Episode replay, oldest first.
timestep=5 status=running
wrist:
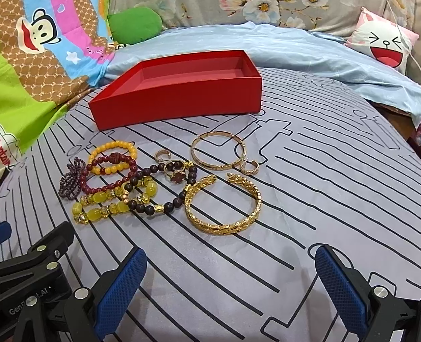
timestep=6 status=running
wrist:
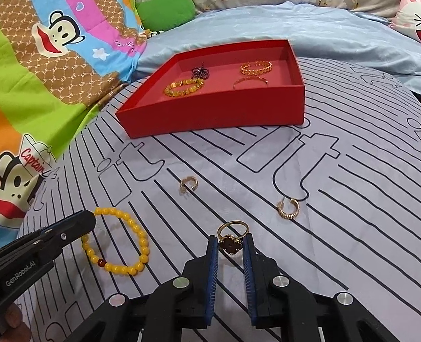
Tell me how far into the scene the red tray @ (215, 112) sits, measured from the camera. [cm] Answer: 23.3
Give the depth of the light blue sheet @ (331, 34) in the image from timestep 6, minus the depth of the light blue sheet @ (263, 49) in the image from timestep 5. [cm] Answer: -10.6
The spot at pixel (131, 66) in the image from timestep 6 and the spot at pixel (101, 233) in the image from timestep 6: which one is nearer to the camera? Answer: spot at pixel (101, 233) in the image from timestep 6
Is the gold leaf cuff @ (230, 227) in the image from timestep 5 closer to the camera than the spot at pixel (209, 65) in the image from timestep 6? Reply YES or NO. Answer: YES
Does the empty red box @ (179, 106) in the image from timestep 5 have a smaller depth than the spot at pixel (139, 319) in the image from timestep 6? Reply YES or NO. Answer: NO
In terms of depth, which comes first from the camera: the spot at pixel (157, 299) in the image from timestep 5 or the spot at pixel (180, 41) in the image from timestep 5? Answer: spot at pixel (157, 299) in the image from timestep 5
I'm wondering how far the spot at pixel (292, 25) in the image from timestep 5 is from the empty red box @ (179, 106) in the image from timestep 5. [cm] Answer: 124.3
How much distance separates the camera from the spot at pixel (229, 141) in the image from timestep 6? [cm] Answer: 23.0
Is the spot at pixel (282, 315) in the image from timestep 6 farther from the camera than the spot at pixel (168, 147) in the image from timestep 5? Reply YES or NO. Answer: NO
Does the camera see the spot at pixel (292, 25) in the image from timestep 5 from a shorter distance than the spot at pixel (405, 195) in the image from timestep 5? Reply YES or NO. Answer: NO
